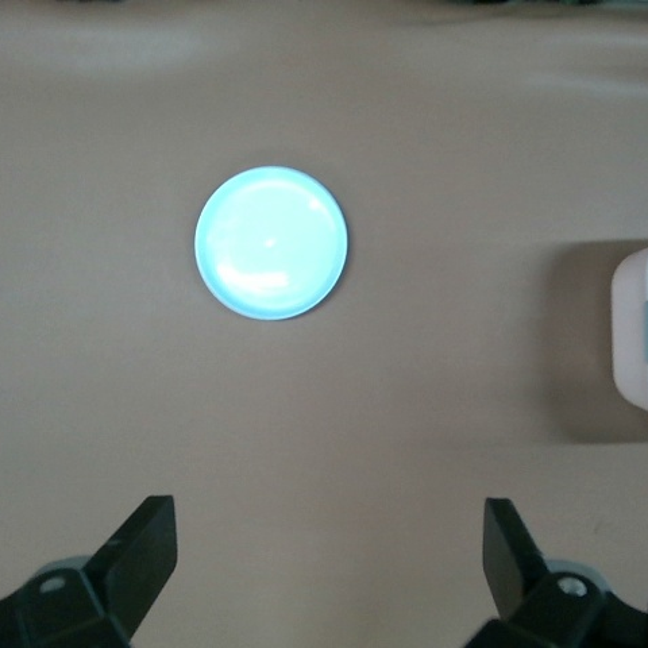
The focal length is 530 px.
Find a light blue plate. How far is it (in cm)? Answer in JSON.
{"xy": [272, 239], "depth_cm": 65.3}
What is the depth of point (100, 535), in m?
0.659
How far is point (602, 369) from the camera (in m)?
0.664
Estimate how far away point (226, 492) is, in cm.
66.0
